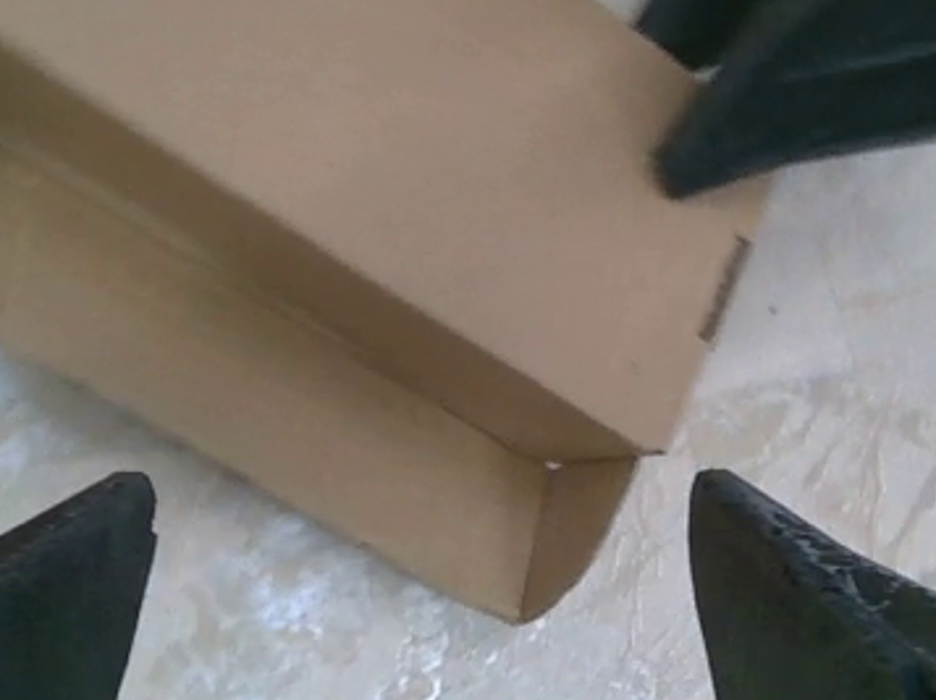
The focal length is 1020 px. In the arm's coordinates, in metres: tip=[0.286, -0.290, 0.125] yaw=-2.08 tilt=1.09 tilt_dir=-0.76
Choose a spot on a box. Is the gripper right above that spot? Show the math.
Box: at (239, 124)
Going straight down, the gripper lands at: (248, 509)
Gap right in the picture ≈ -0.018 m
Gap up in the picture ≈ 0.075 m
Picture right, in the arm's axes = (cos(yaw), sin(yaw)) = (cos(-2.08), sin(-2.08)) = (-0.487, -0.873)
Picture up, in the arm's axes = (-sin(yaw), cos(yaw)) = (0.873, -0.487)
Move = gap right × picture right + gap up × picture up = -0.018 × (-0.487, -0.873) + 0.075 × (0.873, -0.487) = (0.074, -0.021) m
New position = tip + move = (0.286, -0.290) + (0.074, -0.021) = (0.360, -0.311) m
Length of the move = √(0.074² + (-0.021)²) = 0.077 m
Lined up (within 0.02 m)? 0.077 ≥ 0.02, so no
